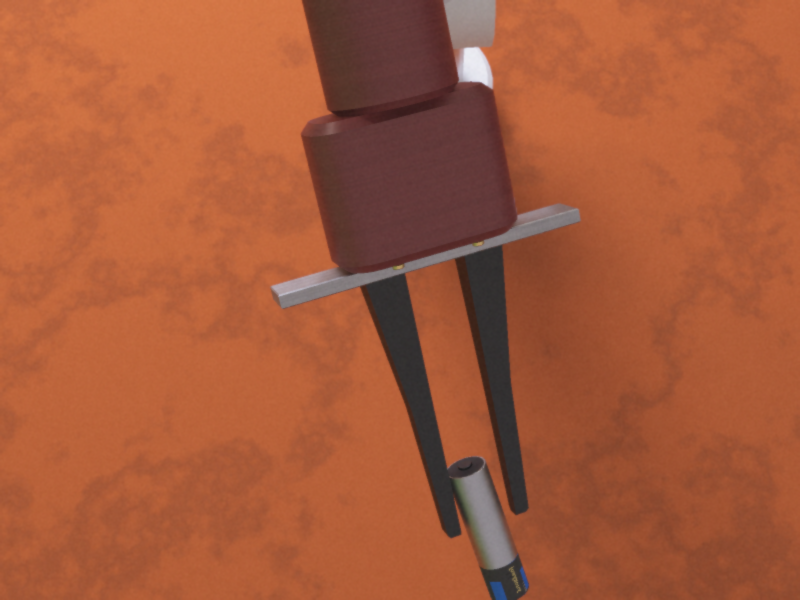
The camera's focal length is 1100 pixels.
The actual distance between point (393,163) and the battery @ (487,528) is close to 16.5 cm.
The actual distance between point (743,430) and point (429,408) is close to 38.7 cm.
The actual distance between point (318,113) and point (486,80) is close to 13.7 cm.
